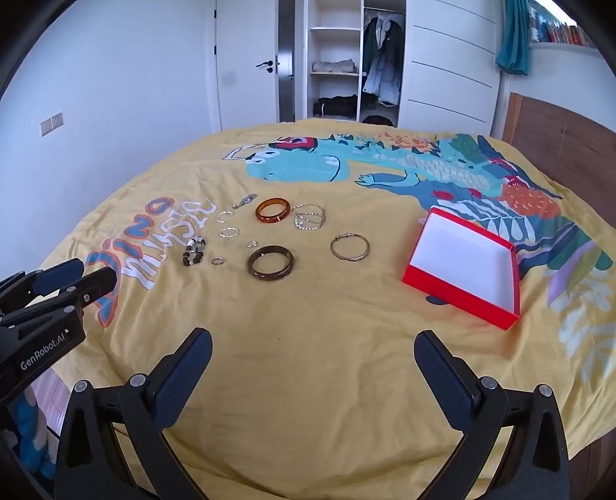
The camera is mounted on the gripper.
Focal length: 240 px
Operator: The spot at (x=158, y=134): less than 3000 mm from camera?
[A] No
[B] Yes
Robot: B
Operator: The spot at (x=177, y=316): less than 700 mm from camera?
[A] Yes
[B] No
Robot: A
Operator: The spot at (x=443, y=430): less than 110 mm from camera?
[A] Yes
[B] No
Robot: B
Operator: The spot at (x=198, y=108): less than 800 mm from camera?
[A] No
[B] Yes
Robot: A
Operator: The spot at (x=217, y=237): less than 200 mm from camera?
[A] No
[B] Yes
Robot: A
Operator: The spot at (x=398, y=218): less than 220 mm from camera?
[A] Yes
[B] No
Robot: B
